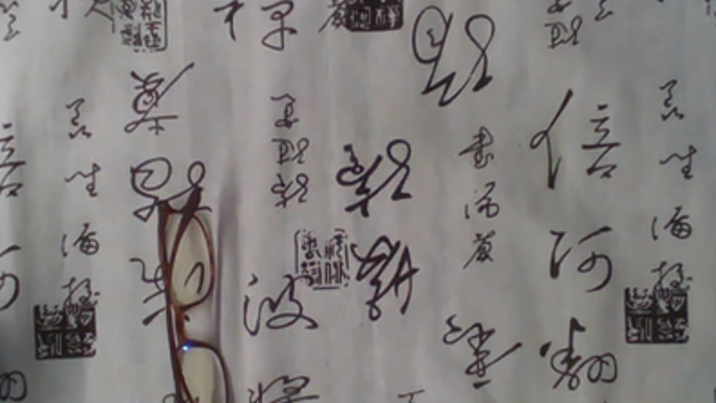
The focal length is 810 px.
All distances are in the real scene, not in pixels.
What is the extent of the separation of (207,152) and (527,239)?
0.171 m

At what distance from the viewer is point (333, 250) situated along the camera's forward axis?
422 millimetres

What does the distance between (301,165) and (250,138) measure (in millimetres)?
30

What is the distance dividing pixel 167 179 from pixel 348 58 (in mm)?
113

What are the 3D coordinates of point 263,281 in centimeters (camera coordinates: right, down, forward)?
(-4.9, 4.1, 42.2)

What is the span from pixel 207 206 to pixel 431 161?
0.389 feet

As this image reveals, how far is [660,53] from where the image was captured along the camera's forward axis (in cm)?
42.2

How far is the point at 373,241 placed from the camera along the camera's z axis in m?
0.421

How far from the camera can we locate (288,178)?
16.67 inches

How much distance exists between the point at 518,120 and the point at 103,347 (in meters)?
0.244

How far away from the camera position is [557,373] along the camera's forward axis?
417mm

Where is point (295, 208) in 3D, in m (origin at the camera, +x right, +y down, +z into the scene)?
(-0.032, 0.004, 0.423)

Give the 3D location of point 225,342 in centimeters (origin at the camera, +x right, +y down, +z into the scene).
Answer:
(-6.9, 7.3, 42.1)

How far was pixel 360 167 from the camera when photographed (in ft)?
1.385

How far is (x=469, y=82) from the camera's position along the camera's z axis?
0.423 metres

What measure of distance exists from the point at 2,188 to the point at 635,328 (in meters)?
0.333

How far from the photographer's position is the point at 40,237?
0.423 m

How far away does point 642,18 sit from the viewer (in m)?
0.422
